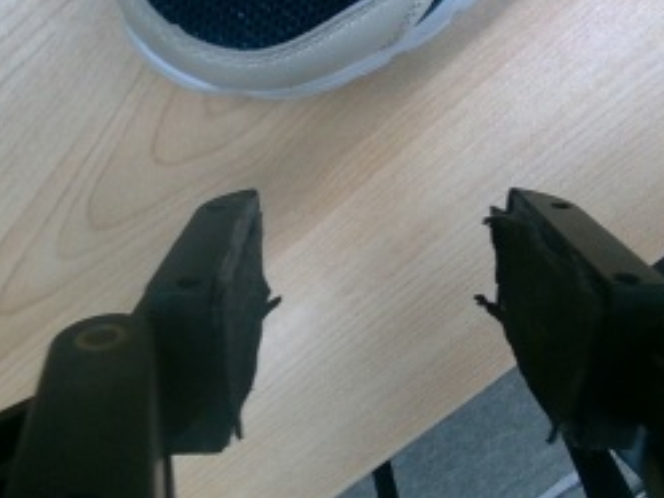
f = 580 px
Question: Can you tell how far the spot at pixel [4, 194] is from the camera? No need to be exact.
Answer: 18 cm.

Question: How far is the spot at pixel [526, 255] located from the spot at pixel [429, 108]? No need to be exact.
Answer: 8 cm.

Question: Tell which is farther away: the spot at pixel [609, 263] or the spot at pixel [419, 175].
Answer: The spot at pixel [419, 175].

